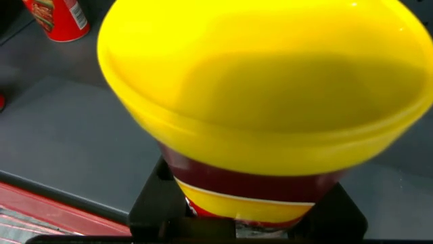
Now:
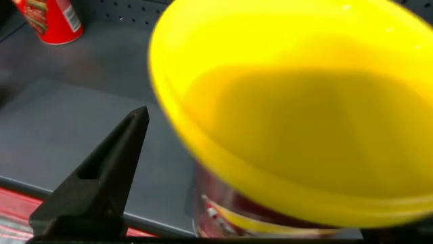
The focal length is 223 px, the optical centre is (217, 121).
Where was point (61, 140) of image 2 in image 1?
[64, 138]
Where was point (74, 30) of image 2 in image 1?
[80, 28]
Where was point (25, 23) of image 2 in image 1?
[33, 20]
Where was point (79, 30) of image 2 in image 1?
[85, 28]
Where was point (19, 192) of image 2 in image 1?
[22, 188]
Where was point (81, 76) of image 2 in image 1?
[86, 74]
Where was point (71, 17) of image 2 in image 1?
[77, 15]
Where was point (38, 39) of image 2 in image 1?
[46, 36]
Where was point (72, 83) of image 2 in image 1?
[77, 81]
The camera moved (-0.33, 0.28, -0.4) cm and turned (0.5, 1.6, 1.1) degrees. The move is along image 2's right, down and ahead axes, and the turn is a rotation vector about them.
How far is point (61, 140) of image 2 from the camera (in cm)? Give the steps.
Match in image 1: (64, 138)
Lens distortion: small
With the camera's turn undone = (64, 138) rotated by (-0.5, -1.6, -1.1) degrees = (55, 143)
Shift in x = 55 - 61 = -6 px, too small to triangulate
Depth ~ 25.5 cm
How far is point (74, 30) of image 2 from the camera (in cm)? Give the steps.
Match in image 1: (80, 28)
Lens distortion: small
With the camera's turn undone = (80, 28) rotated by (-0.5, -1.6, -1.1) degrees = (70, 31)
Shift in x = 70 - 74 = -4 px, too small to triangulate
Depth ~ 35.1 cm
